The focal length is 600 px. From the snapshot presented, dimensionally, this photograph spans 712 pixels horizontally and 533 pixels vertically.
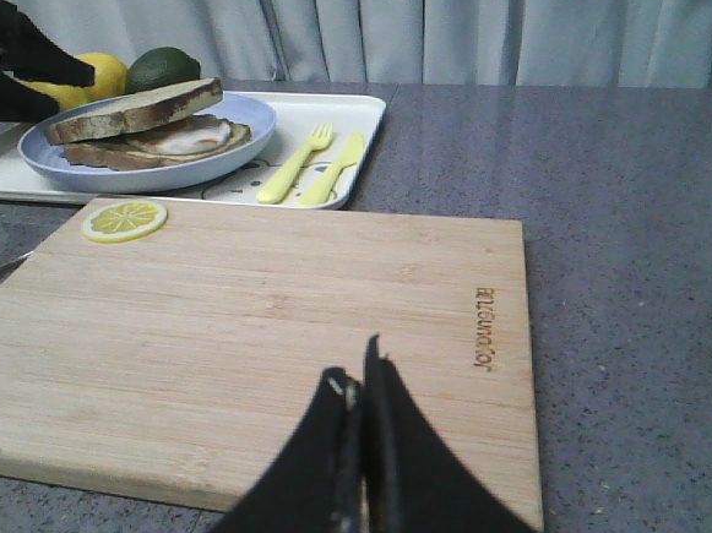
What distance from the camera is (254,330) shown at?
1.102ft

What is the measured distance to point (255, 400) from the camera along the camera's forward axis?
0.293m

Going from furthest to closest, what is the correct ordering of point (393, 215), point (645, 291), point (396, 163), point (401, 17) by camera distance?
point (401, 17) > point (396, 163) > point (393, 215) > point (645, 291)

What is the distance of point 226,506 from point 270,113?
0.409 metres

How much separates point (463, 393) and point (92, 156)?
1.253 feet

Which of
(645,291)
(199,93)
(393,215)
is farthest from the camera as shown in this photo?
(199,93)

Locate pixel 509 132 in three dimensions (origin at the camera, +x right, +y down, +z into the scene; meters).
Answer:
(0.153, -0.134, 0.603)

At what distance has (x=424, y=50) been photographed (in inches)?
28.53

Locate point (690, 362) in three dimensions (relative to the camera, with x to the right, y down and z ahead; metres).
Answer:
(0.178, 0.051, 0.328)

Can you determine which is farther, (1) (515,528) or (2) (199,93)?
(2) (199,93)

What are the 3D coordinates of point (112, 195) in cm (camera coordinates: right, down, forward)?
(-19.4, -5.7, 47.8)

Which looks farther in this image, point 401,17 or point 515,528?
point 401,17

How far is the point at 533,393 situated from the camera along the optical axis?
293 mm

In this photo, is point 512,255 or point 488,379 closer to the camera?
point 488,379

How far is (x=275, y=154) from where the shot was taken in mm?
569

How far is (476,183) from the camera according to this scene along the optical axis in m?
0.513

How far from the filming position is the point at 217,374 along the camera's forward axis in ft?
1.013

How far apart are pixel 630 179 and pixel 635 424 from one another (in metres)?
0.277

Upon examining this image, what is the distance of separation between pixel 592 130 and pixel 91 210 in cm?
46.6

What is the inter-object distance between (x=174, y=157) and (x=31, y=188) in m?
0.141

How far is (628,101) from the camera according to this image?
0.665m

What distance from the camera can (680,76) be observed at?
0.687 meters

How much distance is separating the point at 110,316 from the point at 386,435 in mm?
301
